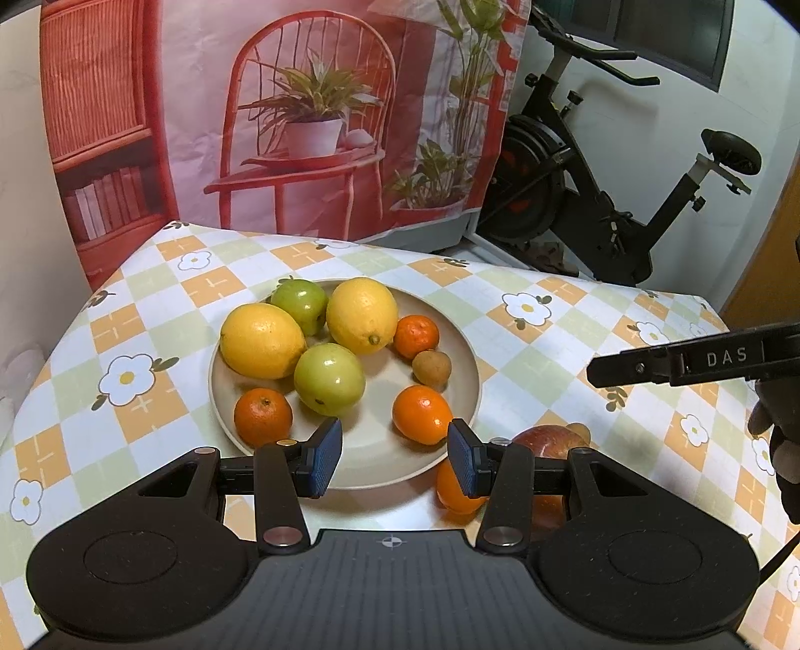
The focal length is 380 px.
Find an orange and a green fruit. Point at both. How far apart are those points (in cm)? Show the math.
Orange: at (420, 411), depth: about 23.4 cm
Green fruit: at (329, 375), depth: about 23.2 cm
Difference across the image: about 6.2 cm
Depth difference = 23.4 - 23.2 = 0.2 cm
Distance = sqrt(difference across the image^2 + depth difference^2) = sqrt(6.2^2 + 0.2^2) = 6.2 cm
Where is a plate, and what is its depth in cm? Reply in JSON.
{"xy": [376, 457], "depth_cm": 23.9}
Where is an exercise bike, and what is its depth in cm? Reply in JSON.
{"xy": [529, 199], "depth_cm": 124.0}
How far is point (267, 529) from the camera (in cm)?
6.3
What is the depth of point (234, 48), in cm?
46.9
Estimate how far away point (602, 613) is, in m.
0.037
